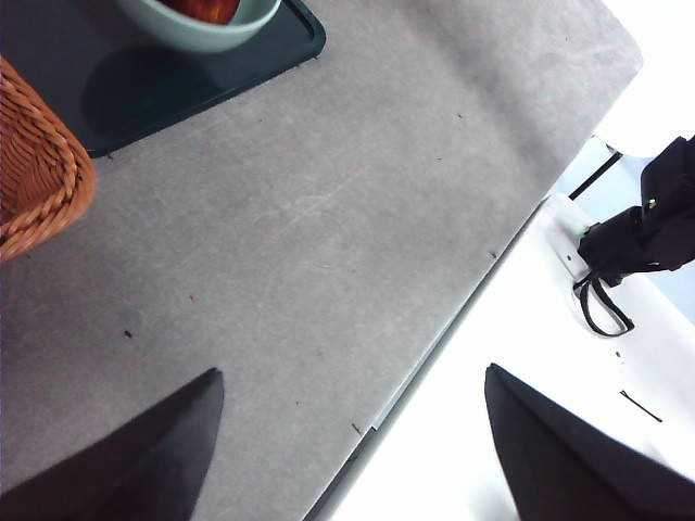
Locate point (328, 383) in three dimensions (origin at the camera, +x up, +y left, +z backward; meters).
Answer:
(-0.085, 0.019, -0.342)

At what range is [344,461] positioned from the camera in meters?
0.326

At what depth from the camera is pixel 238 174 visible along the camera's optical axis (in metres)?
0.374

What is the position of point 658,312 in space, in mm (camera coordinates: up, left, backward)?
(-56, -335, -549)

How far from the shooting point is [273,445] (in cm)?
30.9

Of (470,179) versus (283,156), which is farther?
(470,179)

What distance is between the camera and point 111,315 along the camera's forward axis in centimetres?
29.6

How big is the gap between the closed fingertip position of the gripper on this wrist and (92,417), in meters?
0.215

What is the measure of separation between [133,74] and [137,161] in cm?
7.1

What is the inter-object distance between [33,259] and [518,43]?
603 millimetres

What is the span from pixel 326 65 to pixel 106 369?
12.81 inches

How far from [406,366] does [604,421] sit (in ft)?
0.684

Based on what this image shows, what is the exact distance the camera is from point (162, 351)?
11.86 inches

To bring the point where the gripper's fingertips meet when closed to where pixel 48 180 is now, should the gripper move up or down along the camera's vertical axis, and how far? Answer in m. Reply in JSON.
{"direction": "up", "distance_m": 0.072}

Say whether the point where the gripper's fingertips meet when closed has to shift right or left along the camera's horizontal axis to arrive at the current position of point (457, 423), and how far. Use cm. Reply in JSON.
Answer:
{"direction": "right", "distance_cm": 7.6}

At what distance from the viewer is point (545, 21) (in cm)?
70.4

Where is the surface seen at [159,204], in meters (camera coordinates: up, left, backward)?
(0.039, 0.133, -0.336)

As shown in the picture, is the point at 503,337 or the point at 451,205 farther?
the point at 451,205

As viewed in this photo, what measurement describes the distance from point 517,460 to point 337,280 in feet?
0.923

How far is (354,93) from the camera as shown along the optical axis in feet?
1.533

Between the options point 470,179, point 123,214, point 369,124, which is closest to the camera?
point 123,214

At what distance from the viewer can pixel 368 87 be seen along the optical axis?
48.0cm

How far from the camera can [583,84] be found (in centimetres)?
68.3

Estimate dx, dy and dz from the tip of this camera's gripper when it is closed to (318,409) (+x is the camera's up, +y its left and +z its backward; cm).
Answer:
(-7.0, 2.6, -20.8)

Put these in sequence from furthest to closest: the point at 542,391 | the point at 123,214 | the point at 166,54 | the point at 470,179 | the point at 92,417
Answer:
the point at 470,179, the point at 542,391, the point at 166,54, the point at 123,214, the point at 92,417

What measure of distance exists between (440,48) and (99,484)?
1.883 ft

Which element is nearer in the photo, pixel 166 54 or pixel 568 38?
pixel 166 54
